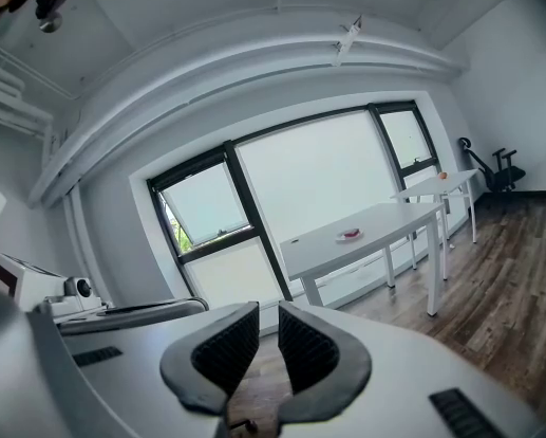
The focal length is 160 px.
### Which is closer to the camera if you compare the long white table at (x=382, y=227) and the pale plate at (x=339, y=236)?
The long white table

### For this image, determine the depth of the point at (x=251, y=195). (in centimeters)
139.2 centimeters

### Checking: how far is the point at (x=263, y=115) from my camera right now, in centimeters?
114.3 centimeters

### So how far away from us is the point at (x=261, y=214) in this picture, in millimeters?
1451 millimeters

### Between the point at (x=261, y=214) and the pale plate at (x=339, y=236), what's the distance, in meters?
0.801 meters

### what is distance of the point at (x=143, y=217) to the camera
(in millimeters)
1121 millimeters

